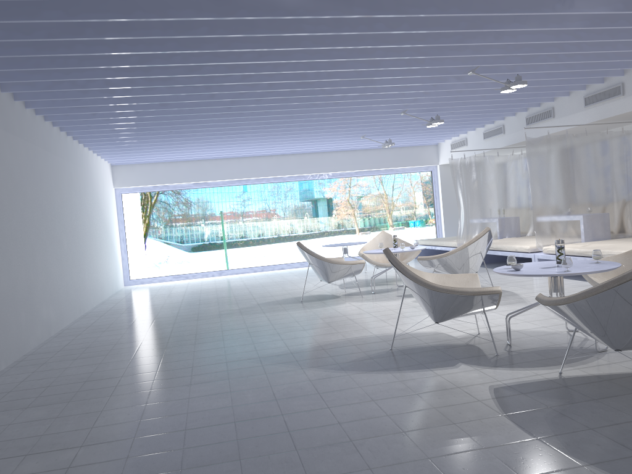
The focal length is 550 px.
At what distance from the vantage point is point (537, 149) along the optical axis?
7.25 m

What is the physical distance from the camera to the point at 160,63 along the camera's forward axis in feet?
15.5

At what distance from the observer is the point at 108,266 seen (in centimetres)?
969

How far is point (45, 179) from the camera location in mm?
6279

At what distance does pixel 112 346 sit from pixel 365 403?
3.05 m

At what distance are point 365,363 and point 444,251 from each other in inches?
327

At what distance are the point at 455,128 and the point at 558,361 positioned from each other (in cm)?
737

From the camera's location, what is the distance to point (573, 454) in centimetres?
215

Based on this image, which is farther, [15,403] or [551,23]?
[551,23]

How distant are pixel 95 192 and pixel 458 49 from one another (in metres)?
6.43

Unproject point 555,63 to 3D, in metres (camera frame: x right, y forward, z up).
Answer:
(2.72, 6.22, 1.97)

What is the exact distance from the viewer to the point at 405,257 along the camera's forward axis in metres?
8.10

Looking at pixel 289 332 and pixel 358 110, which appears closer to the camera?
pixel 289 332

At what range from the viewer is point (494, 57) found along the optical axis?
5.70 metres

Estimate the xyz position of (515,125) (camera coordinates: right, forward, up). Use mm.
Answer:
(3362, 9245, 1882)

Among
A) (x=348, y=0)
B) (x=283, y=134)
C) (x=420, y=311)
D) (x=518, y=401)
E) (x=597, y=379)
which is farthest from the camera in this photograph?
(x=283, y=134)

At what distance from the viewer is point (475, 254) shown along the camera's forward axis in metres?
6.29

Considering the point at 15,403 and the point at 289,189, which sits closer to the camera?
the point at 15,403

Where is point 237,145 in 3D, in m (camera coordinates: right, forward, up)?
(-1.43, 10.04, 1.68)

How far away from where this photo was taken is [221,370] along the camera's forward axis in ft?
12.8

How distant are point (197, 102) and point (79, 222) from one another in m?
2.73

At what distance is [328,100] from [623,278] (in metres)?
4.80

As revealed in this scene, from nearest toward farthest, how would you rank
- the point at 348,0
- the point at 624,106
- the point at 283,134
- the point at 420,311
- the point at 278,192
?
the point at 348,0
the point at 420,311
the point at 624,106
the point at 283,134
the point at 278,192
